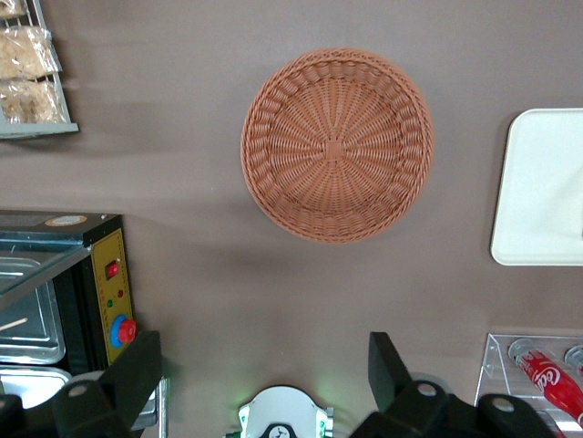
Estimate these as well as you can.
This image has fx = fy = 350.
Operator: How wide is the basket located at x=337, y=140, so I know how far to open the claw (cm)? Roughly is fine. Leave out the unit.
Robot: 29
